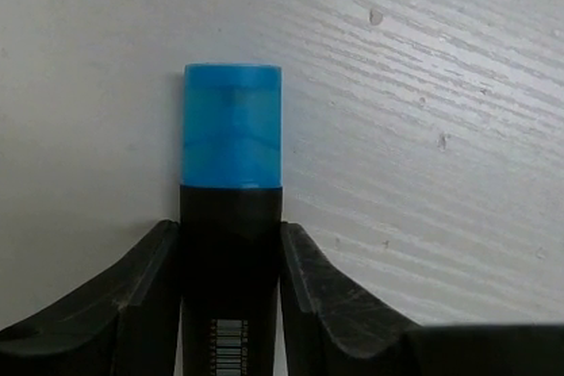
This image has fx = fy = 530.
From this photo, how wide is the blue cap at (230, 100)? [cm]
about 2.5 centimetres
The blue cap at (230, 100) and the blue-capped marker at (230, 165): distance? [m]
about 0.017 metres
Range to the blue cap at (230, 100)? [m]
about 0.135 metres
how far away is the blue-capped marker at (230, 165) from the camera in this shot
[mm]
about 135 millimetres
